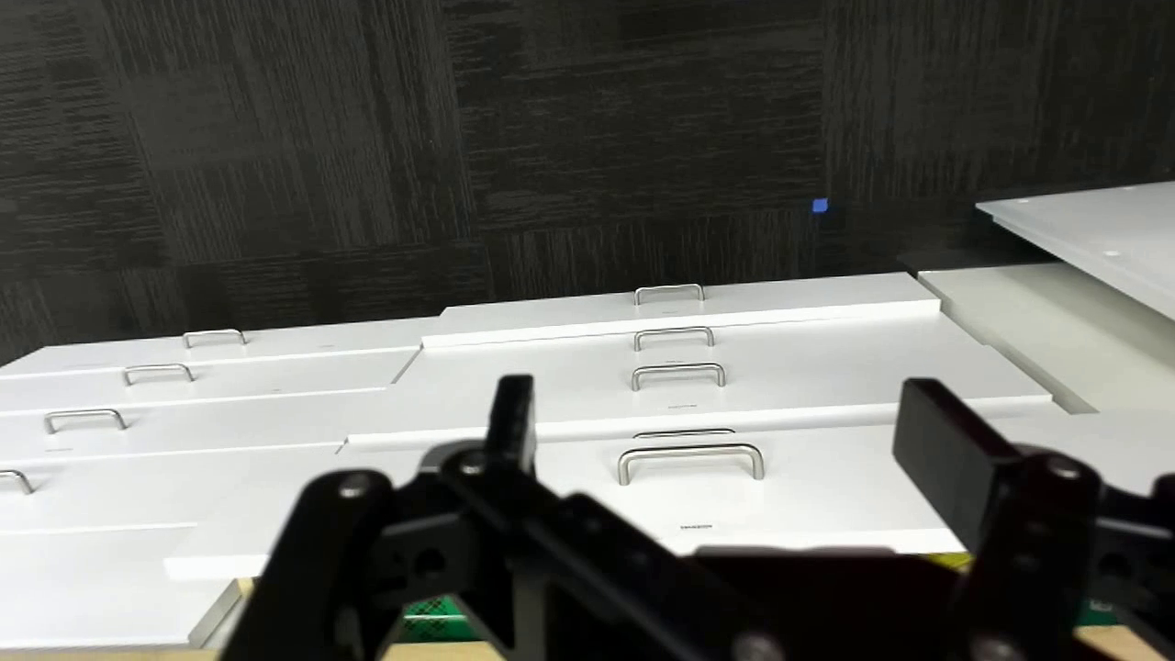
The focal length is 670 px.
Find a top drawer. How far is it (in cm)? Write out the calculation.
Location: (887, 295)
Edge pixels: (434, 324), (928, 291)
Size in pixels = √((928 − 434)² + (324 − 291)²) = 495 px
True size ≈ 76.5 cm
Depth = focal length × true size / size in pixels = 670 × 76.5 / 495 = 103.5 cm
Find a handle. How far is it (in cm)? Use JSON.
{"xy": [732, 448], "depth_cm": 50.0}
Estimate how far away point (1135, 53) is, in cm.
106.2
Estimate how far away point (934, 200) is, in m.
1.16
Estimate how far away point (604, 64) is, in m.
1.12
